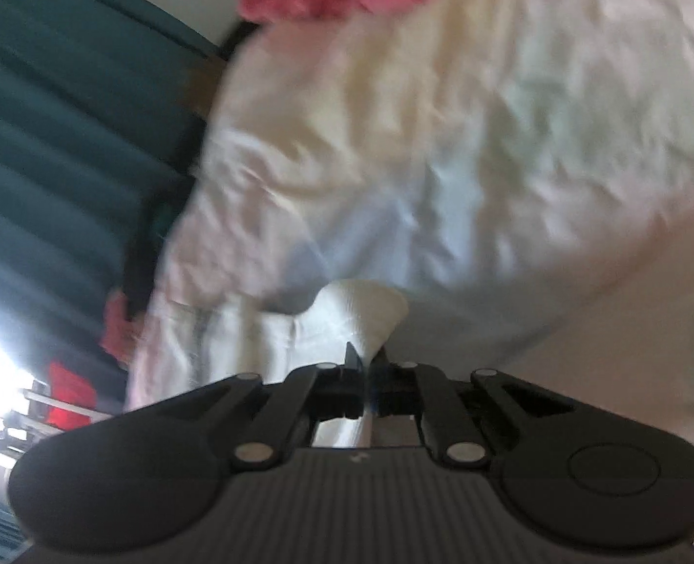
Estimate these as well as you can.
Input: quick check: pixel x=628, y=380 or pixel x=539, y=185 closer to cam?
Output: pixel x=628, y=380
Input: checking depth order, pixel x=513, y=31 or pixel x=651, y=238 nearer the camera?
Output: pixel x=651, y=238
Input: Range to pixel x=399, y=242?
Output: about 25.2cm
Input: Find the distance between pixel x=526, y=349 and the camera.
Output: about 17.5cm
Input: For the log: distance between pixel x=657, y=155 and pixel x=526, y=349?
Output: about 13.6cm
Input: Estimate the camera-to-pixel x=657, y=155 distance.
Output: about 13.7cm
